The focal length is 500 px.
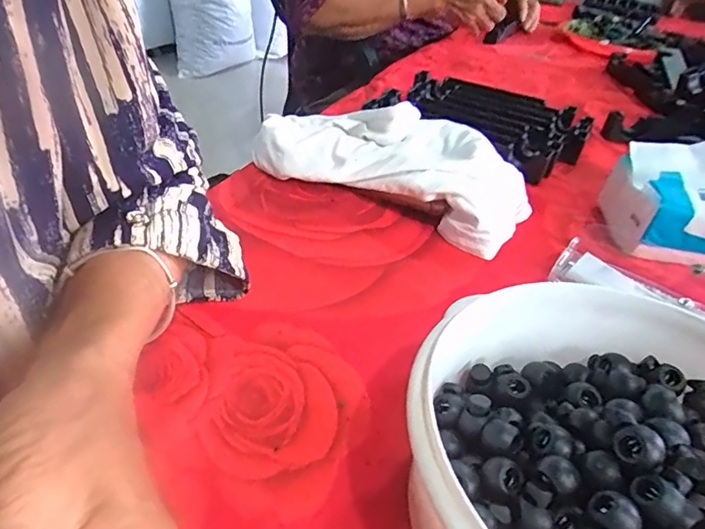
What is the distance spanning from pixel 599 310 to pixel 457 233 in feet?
0.498

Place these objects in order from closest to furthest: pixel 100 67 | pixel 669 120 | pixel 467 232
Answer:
1. pixel 100 67
2. pixel 467 232
3. pixel 669 120

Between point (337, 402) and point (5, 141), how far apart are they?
19.7 centimetres

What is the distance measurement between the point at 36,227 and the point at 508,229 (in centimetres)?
31.2

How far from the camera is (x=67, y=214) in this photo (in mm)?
255

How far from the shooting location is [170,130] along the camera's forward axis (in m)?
0.288

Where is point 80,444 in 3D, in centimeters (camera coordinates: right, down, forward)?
(-8.4, 5.5, 14.7)

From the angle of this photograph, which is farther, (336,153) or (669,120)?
(669,120)

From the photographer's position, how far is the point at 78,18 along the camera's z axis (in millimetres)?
207

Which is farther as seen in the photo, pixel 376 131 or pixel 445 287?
pixel 376 131

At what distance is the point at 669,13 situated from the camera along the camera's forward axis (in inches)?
52.76

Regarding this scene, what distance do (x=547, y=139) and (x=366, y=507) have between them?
42.0 cm

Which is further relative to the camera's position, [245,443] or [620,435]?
[245,443]

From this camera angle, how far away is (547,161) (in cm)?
48.4

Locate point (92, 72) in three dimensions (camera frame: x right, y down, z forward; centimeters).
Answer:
(-12.0, -8.9, 22.1)

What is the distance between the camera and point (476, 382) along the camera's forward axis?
0.776 ft

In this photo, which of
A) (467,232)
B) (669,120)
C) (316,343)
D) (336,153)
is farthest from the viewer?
(669,120)

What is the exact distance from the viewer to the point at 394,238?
386 millimetres

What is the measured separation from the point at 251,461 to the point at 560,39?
959 mm

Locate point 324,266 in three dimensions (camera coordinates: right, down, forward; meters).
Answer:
(-0.020, 0.002, 0.347)

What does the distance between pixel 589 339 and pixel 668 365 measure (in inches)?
1.28

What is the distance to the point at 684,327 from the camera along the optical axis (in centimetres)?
23.0

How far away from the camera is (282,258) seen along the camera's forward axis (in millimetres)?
344
